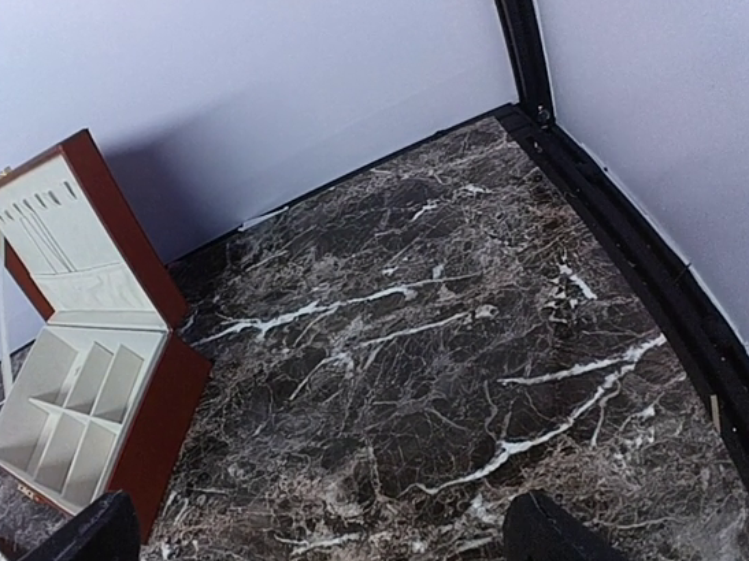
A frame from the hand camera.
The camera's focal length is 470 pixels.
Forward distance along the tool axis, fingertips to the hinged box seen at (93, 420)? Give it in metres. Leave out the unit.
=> 0.228
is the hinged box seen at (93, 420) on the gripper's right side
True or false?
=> false
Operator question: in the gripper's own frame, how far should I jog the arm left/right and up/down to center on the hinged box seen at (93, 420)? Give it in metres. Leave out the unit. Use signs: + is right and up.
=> -0.207, -0.188
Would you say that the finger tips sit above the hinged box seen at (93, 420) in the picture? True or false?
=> false
